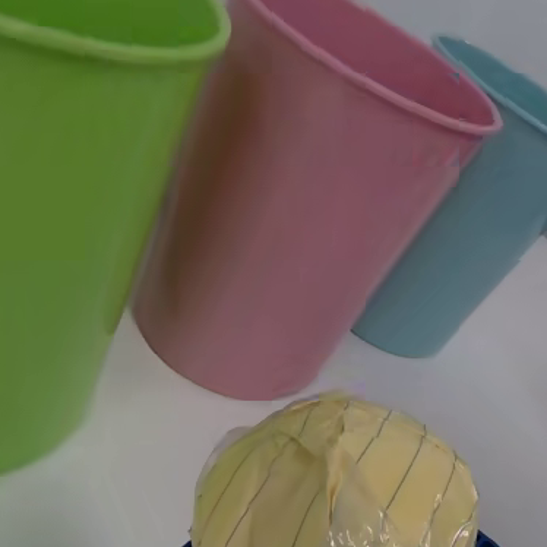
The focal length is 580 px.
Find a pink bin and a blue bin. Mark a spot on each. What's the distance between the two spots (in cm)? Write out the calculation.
Pink bin: pixel (316, 144), depth ~ 27.1 cm
Blue bin: pixel (540, 154), depth ~ 38.1 cm
Offset in the image plane ~ 14.8 cm
Depth offset = 38.1 - 27.1 = 11.0 cm
Total distance = sqrt(offset in the image plane**2 + depth offset**2) = sqrt(14.8**2 + 11.0**2) = 18.4 cm
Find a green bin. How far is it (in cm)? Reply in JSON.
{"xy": [97, 59], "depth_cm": 15.0}
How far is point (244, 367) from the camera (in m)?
0.371
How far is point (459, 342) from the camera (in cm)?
58.1
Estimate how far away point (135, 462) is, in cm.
32.4
